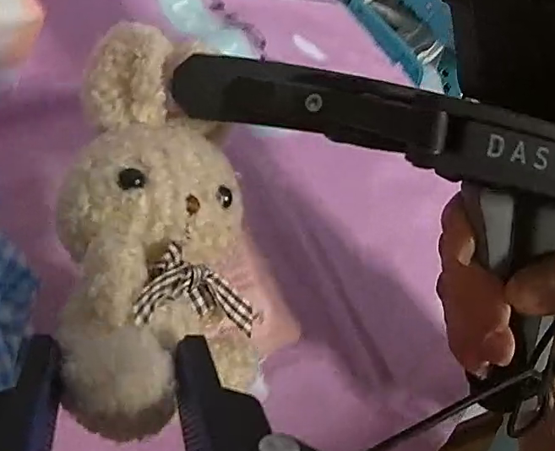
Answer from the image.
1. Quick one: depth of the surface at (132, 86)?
approx. 14.1 cm
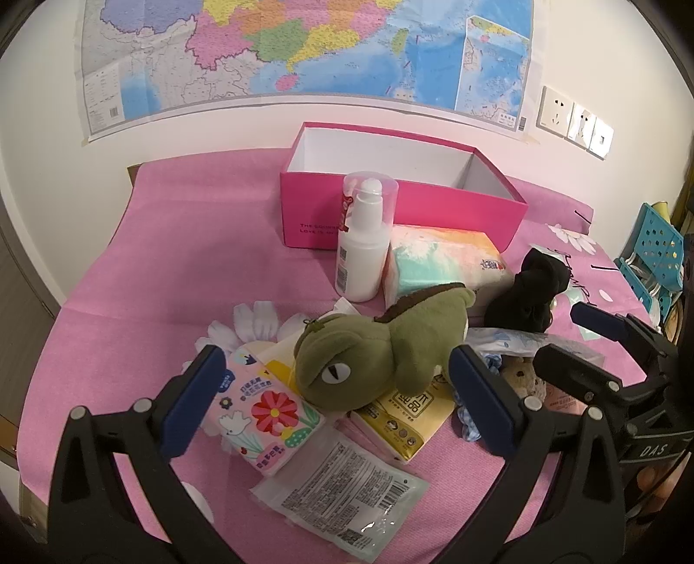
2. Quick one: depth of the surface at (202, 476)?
approx. 12.4 cm
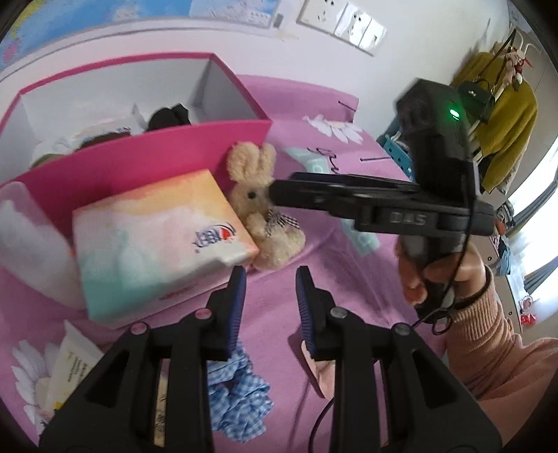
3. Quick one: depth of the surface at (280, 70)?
approx. 31.9 cm
